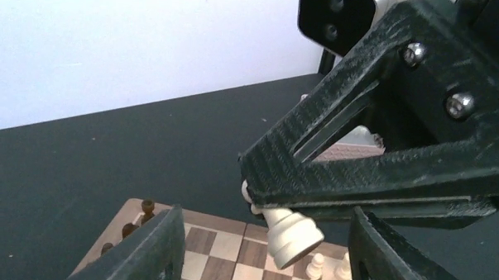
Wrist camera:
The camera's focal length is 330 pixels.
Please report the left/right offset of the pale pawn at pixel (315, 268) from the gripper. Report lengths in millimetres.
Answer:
46 millimetres to the right.
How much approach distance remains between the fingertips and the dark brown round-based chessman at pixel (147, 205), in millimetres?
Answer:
About 197 millimetres.
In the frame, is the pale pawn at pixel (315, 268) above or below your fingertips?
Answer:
Below.
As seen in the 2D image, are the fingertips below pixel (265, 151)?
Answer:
Yes.
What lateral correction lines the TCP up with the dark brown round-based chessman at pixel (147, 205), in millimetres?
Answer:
130 millimetres to the left.
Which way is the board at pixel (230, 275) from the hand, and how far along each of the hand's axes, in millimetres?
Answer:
38 millimetres to the left, then 205 millimetres down, then 145 millimetres forward.
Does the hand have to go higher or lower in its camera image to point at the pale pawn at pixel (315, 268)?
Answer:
Down.
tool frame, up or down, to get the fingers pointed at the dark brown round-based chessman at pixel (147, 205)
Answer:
Down.
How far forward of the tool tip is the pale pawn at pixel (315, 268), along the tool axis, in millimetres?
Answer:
About 154 millimetres.
